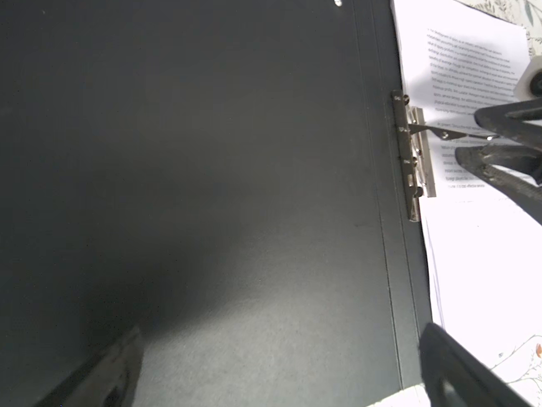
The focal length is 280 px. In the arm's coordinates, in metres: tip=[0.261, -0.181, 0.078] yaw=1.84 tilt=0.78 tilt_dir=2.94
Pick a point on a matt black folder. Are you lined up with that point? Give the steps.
Matt black folder: pixel (161, 180)
Going straight down, the gripper lands at: (230, 306)
Offset right in the image ≈ -0.038 m
Offset up in the image ≈ 0.060 m
Image right, in the arm's axes = (cos(yaw), sin(yaw)) = (cos(1.84), sin(1.84)) = (-0.266, 0.964)
Image up, in the arm's axes = (-sin(yaw), cos(yaw)) = (-0.964, -0.266)
Move = offset right * image right + offset up * image up = -0.038 * (-0.266, 0.964) + 0.060 * (-0.964, -0.266) = (-0.048, -0.053) m
Goal = tip + move = (0.261, -0.181) + (-0.048, -0.053) = (0.213, -0.234) m
Length of the move = sqrt((-0.048)^2 + (-0.053)^2) = 0.072 m
Lined up (within 0.02 m)? 0.072 >= 0.02, so no
